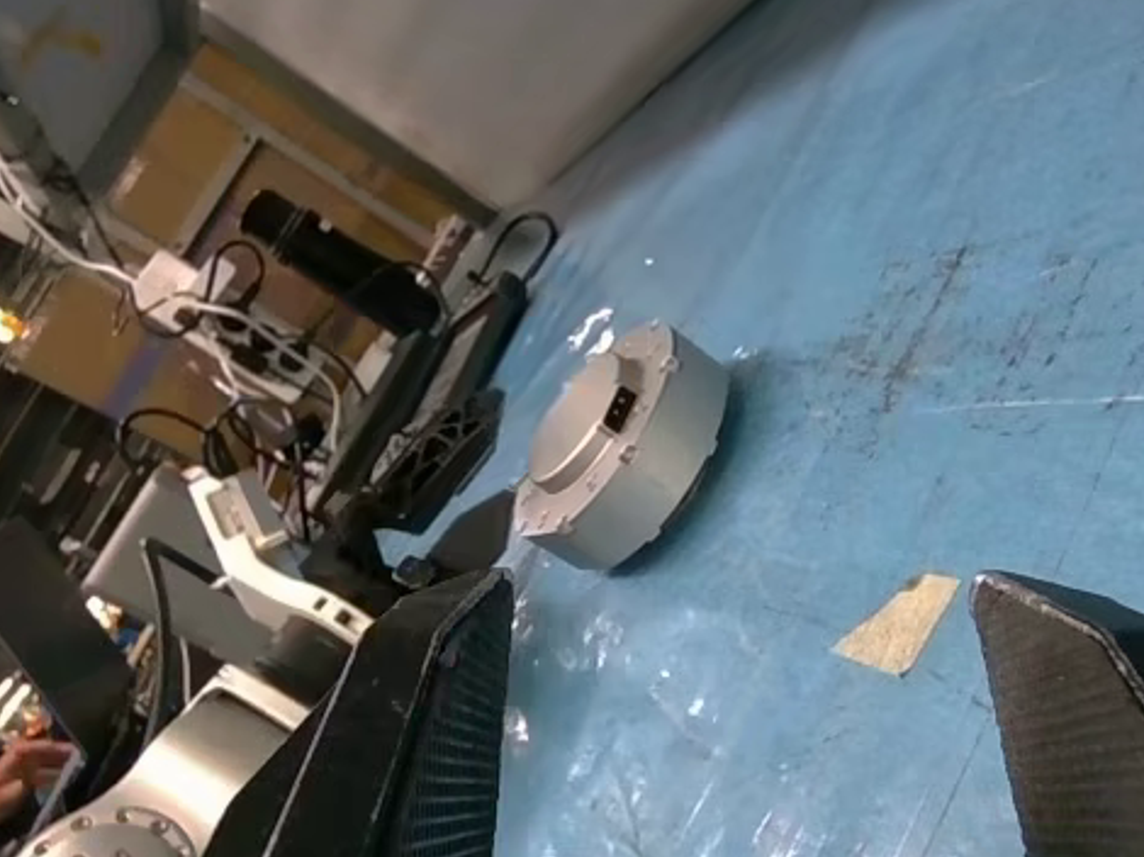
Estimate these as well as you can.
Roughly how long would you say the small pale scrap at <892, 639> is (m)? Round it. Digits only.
0.03
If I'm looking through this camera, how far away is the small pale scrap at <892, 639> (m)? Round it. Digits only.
0.22
